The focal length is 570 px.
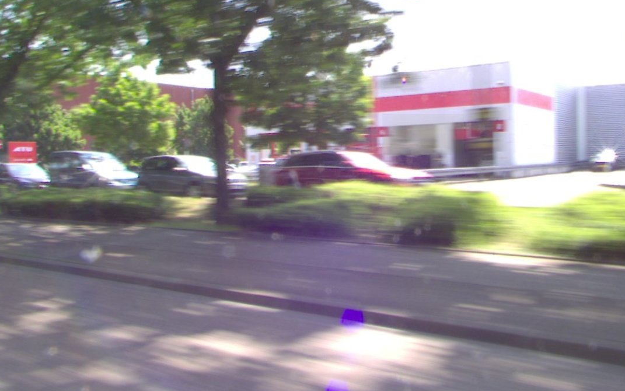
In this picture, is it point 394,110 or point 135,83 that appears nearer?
point 135,83

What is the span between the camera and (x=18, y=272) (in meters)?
9.10

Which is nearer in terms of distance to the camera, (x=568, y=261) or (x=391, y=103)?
(x=568, y=261)

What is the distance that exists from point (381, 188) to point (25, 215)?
31.9 feet

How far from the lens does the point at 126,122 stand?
36.1 meters

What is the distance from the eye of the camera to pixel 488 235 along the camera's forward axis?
877 cm

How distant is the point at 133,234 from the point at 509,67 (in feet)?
94.0

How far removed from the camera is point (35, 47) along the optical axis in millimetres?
20711

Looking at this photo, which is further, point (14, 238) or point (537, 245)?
point (14, 238)

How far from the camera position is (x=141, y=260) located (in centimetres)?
905

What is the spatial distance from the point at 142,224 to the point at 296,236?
439 cm

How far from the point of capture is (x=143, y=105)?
35664mm

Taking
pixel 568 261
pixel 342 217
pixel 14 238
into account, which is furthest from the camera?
pixel 14 238

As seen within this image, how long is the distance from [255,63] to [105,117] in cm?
2486

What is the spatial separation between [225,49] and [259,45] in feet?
2.73

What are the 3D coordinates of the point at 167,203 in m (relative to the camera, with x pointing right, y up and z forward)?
(-3.57, -0.19, 14.86)

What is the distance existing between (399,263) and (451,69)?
3130cm

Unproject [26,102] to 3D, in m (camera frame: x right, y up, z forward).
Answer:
(-9.43, 3.01, 20.26)

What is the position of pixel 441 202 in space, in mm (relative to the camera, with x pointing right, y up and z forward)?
(2262, -114, 9826)

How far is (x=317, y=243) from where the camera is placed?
9.69 m

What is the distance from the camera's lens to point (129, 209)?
44.1 feet

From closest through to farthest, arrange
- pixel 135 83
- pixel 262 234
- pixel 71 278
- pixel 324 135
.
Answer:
pixel 71 278
pixel 262 234
pixel 324 135
pixel 135 83

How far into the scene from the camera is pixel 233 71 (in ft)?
42.9
